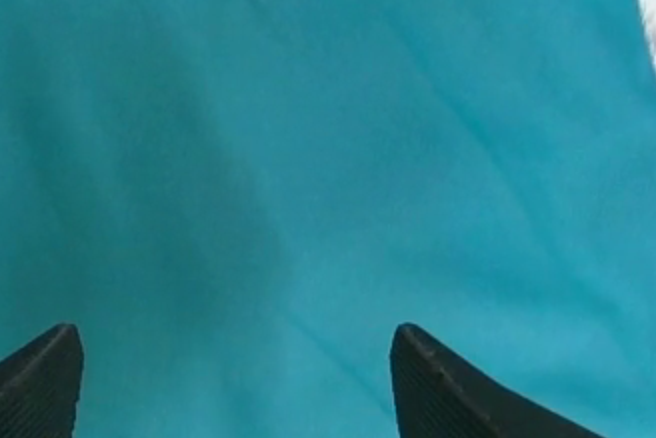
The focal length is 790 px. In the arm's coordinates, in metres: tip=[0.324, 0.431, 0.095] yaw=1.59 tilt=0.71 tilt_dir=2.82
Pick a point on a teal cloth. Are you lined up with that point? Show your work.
Teal cloth: at (261, 73)
Where the gripper would land if lowered straight down: (180, 275)
Offset right in the picture ≈ 0.021 m
Offset up in the picture ≈ 0.050 m
Picture right, in the arm's axes = (cos(yaw), sin(yaw)) = (cos(1.59), sin(1.59)) = (-0.019, 1.000)
Picture up, in the arm's axes = (-sin(yaw), cos(yaw)) = (-1.000, -0.019)
Move = offset right × picture right + offset up × picture up = 0.021 × (-0.019, 1.000) + 0.050 × (-1.000, -0.019) = (-0.050, 0.020) m
Goal = tip + move = (0.324, 0.431) + (-0.050, 0.020) = (0.274, 0.451) m
Distance to move = √((-0.050)² + 0.020²) = 0.054 m
Lined up (within 0.02 m)? 0.054 ≥ 0.02, so no
